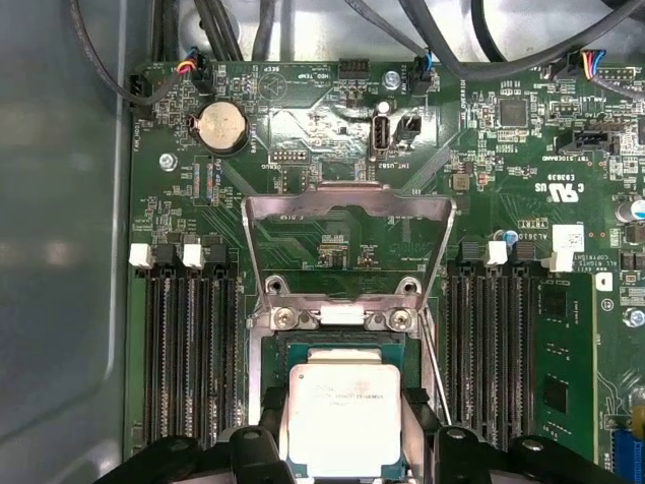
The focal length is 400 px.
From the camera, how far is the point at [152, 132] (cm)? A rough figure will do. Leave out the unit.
17
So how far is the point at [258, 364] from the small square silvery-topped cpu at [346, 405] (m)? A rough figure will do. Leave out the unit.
0.04
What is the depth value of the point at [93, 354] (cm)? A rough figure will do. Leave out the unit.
15
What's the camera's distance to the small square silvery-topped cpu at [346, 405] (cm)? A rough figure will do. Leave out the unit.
15
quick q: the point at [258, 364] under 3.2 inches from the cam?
No.
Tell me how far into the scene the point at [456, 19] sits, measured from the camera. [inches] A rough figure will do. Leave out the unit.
7
